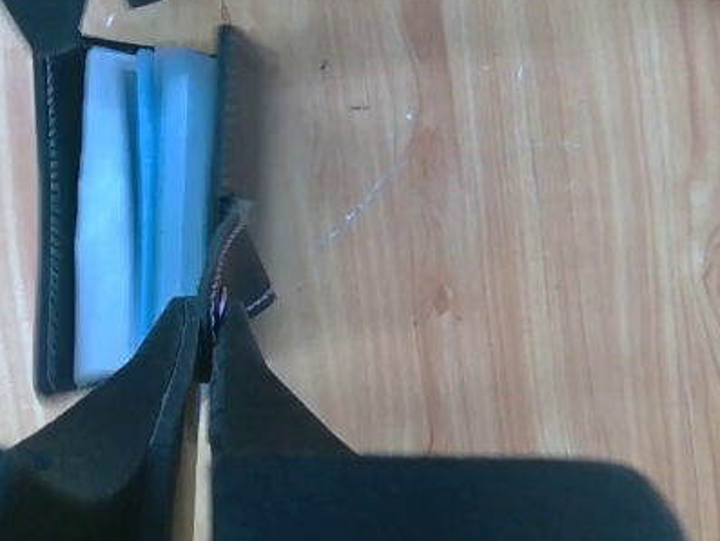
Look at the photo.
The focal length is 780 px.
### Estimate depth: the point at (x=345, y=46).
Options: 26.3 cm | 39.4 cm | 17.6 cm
26.3 cm

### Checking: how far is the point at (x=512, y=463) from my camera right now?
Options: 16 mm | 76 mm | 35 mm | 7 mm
35 mm

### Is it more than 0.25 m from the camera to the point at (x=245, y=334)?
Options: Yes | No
No

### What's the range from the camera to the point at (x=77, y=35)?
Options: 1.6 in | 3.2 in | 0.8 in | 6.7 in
6.7 in

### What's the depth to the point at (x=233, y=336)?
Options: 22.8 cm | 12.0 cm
12.0 cm

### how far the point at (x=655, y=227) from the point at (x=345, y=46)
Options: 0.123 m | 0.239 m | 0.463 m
0.123 m

